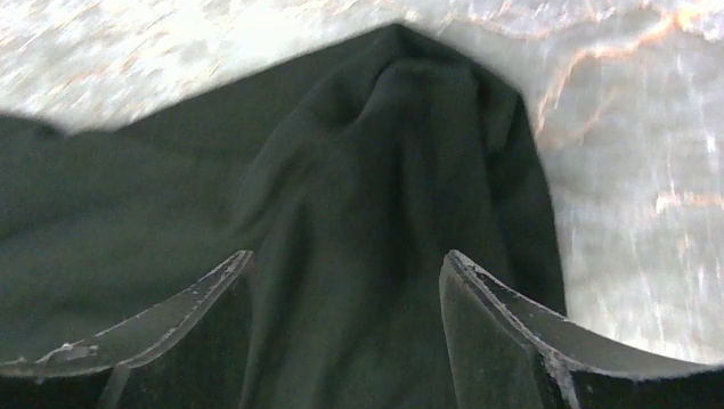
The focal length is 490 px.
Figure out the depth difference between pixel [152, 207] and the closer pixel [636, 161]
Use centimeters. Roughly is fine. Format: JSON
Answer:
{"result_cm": 6}
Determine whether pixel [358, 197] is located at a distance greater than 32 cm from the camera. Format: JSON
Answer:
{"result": false}
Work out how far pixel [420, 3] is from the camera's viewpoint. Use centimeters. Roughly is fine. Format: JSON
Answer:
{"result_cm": 20}
